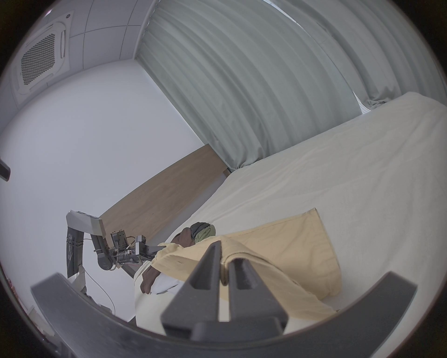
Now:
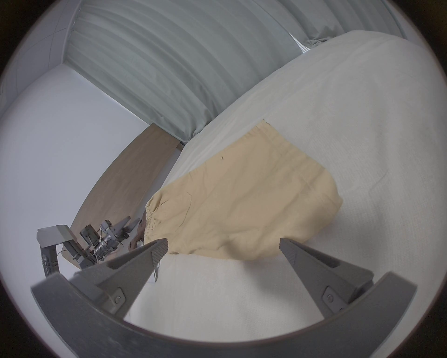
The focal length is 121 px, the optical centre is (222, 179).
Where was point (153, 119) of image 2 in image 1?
[209, 140]
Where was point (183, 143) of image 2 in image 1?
[230, 170]
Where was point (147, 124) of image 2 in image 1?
[203, 143]
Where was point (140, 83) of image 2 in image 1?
[205, 106]
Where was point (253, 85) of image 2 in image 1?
[309, 136]
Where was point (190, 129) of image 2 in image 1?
[240, 160]
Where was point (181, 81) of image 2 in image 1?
[244, 115]
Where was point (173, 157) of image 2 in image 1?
[218, 181]
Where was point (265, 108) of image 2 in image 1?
[320, 182]
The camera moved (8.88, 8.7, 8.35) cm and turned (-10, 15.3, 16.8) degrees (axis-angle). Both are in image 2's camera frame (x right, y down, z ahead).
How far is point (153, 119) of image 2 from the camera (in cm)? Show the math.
Same point in image 1: (209, 140)
Lens distortion: too large to triangulate
Estimated depth ~ 114.5 cm
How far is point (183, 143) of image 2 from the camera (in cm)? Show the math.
Same point in image 1: (230, 170)
Lens distortion: small
Corrected for the turn = (230, 170) rotated by (10, -15.3, -16.8) degrees = (191, 151)
Disparity in x = 191 - 183 = 8 px, too small to triangulate
Estimated depth ~ 136.6 cm
